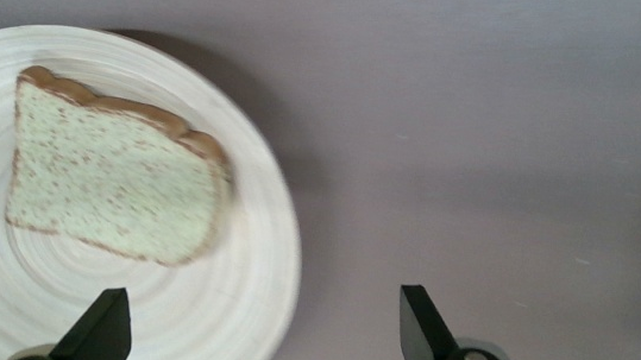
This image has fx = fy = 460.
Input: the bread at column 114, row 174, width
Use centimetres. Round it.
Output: 14 centimetres.
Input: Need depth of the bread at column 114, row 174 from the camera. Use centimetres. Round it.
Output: 30 centimetres.
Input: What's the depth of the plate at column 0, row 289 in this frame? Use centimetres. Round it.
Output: 34 centimetres.
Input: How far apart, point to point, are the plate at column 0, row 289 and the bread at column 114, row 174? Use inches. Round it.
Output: 6 inches.
